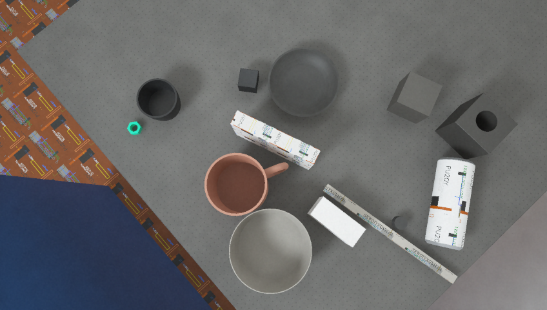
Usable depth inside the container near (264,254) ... 64 mm
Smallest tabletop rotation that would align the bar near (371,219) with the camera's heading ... 53°
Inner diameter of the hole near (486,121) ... 31 mm
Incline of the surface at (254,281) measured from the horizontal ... 84°
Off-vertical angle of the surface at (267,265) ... 90°
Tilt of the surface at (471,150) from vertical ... 0°
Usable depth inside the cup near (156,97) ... 37 mm
